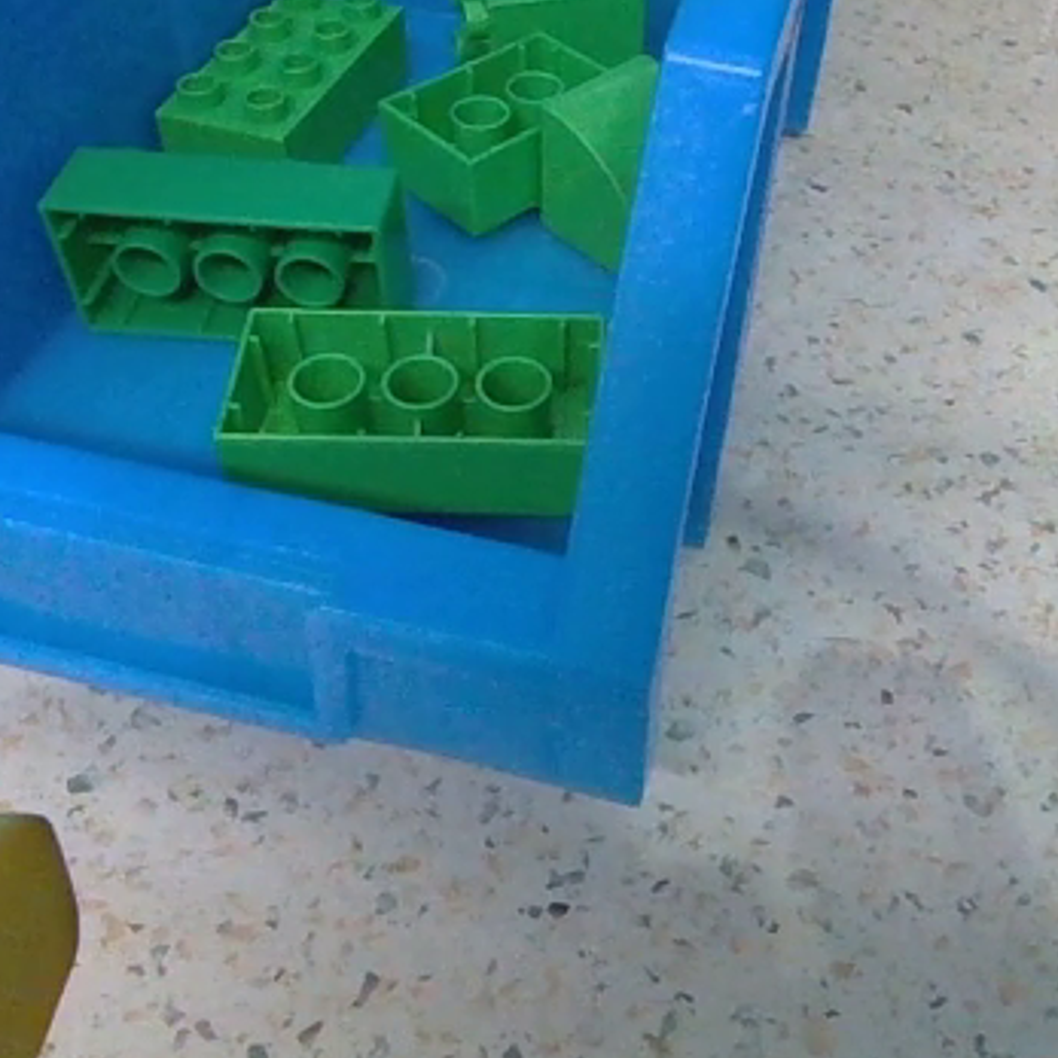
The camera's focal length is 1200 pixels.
Prompt: Is the green lego at pixel [172, 245] over 0.02 m wide? Answer yes or no.
Response: Yes

Prompt: Toward which side of the image, left or right, must the green lego at pixel [172, 245] move to be horizontally centred?
Response: right

